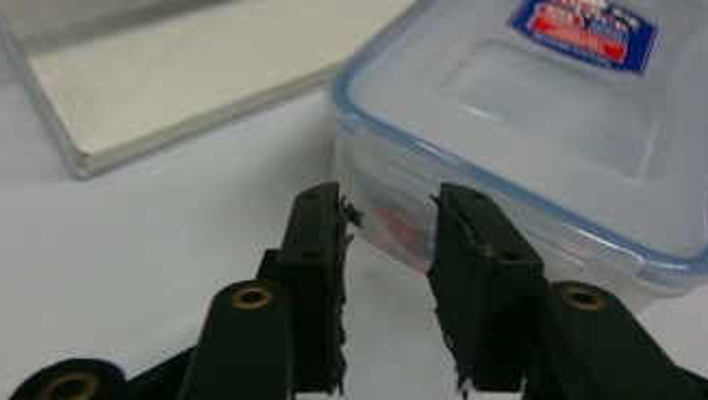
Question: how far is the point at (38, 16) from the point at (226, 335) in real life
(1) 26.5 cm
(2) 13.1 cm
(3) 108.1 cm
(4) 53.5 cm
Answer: (1) 26.5 cm

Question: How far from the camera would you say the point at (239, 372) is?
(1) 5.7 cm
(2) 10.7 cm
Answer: (1) 5.7 cm

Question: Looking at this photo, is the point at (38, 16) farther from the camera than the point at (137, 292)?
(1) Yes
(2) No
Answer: (1) Yes

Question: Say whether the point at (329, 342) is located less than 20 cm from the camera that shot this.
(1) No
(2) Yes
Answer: (2) Yes

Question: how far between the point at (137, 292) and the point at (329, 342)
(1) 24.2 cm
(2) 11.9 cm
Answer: (2) 11.9 cm

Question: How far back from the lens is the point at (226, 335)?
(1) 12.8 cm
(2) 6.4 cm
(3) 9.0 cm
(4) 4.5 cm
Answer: (2) 6.4 cm

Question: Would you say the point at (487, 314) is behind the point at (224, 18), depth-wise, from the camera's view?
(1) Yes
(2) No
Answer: (2) No

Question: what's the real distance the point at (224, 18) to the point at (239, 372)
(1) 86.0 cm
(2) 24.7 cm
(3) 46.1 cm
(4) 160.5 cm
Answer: (2) 24.7 cm

